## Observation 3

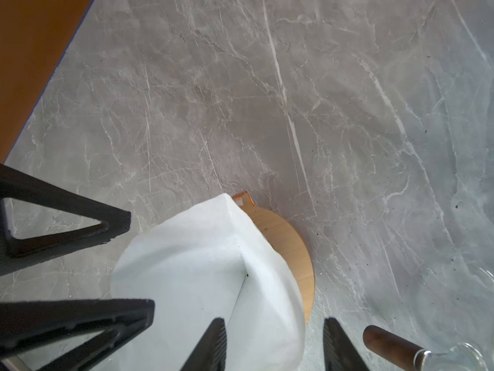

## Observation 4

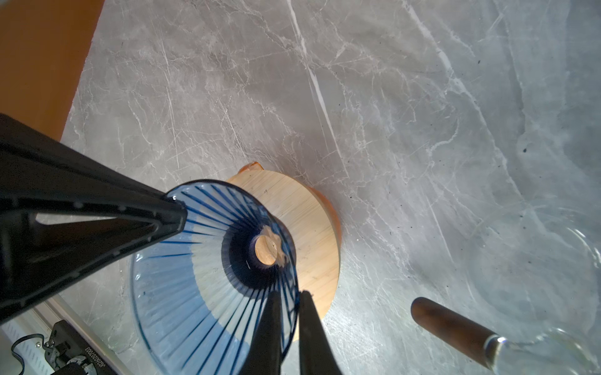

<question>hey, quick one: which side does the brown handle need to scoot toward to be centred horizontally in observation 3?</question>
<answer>left</answer>
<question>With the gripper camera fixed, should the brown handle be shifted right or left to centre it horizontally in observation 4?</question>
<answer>left</answer>
